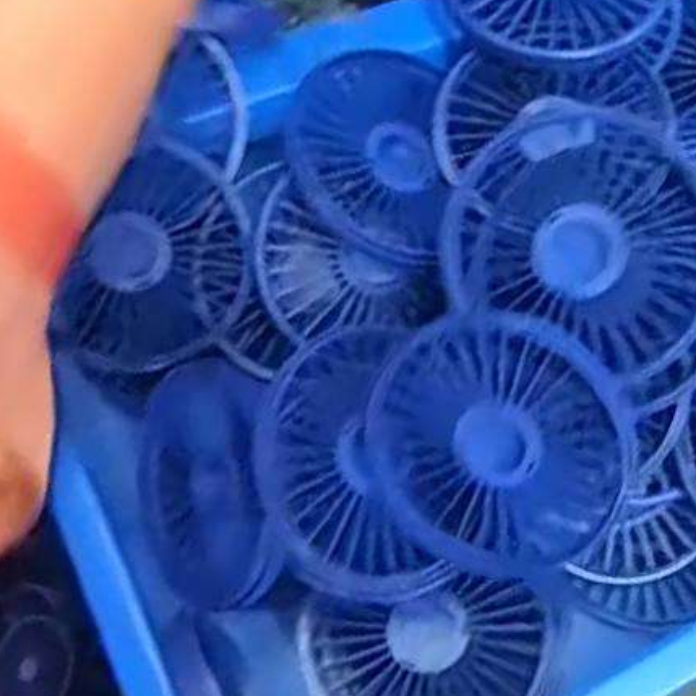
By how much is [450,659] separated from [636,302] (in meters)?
0.141

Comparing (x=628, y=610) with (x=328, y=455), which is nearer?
(x=328, y=455)

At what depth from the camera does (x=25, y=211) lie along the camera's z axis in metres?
0.263

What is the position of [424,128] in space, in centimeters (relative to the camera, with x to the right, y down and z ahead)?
(2.9, -8.3, 35.9)

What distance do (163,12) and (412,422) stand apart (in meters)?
0.153

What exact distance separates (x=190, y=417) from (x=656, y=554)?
7.17 inches

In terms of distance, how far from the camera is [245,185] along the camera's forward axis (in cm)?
36.7

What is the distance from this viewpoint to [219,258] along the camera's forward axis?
377 mm

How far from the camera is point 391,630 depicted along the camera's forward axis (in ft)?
1.120

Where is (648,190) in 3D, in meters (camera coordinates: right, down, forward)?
(0.104, -0.055, 0.320)

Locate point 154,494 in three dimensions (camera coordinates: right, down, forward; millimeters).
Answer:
(-72, 55, 380)

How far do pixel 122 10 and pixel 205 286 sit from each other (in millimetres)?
128

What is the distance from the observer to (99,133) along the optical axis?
277 mm

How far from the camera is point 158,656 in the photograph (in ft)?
1.056

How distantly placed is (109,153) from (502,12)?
0.519 ft

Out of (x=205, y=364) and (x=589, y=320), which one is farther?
(x=205, y=364)

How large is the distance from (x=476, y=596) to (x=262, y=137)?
0.627ft

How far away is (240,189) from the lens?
1.200ft

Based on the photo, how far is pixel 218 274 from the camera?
37.8 centimetres

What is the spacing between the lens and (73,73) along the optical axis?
0.265 meters
